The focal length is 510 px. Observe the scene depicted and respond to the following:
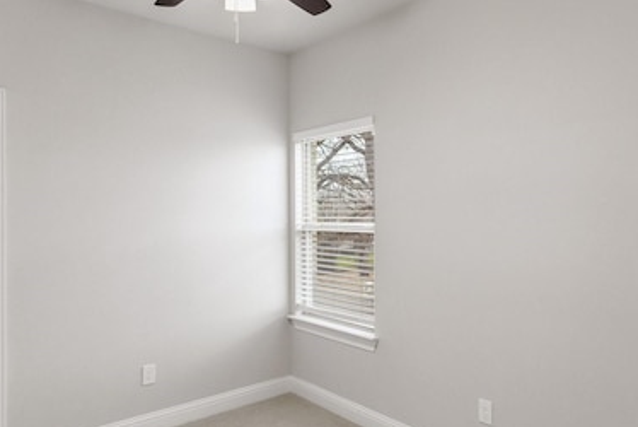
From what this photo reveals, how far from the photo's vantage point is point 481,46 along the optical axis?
105 inches

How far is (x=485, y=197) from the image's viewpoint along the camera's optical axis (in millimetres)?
2653

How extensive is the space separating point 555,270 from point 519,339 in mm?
389

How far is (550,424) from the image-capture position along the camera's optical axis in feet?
7.72

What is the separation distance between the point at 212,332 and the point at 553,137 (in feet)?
8.15

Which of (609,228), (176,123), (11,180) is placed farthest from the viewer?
(176,123)

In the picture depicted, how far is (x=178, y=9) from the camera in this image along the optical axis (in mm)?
3124

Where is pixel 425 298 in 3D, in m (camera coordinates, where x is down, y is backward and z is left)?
(0.50, -2.96, -0.62)

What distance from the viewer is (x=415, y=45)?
302 cm

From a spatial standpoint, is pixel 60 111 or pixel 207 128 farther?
pixel 207 128

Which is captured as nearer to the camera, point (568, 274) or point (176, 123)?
point (568, 274)

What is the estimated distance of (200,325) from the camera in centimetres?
350

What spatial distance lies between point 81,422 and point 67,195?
134cm

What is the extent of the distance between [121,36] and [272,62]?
1134 mm

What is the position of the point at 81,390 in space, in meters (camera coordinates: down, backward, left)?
(1.04, -3.00, 1.40)

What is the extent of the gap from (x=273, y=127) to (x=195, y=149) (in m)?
0.69

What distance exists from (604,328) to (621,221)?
1.53 feet

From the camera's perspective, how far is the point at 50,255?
2898 mm

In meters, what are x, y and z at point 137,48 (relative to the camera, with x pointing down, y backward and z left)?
(-1.02, -3.23, 1.13)

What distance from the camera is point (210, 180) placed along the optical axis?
3.57m

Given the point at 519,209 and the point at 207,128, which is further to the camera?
the point at 207,128

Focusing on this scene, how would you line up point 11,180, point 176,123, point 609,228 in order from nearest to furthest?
point 609,228 → point 11,180 → point 176,123

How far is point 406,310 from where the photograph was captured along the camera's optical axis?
10.1 ft
